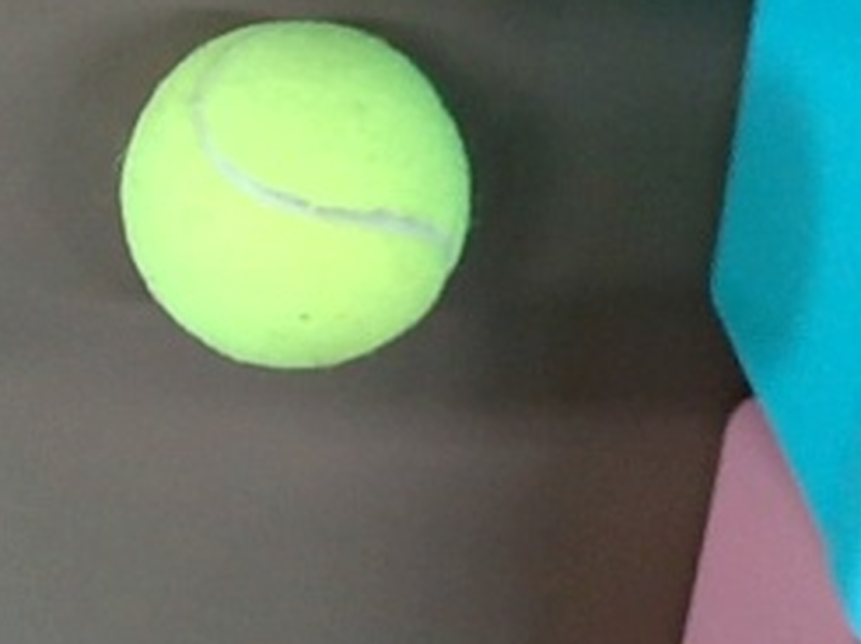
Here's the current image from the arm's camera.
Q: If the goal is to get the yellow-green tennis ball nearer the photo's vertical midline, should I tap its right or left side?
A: left
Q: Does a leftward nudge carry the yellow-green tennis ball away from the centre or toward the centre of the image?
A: away from the centre
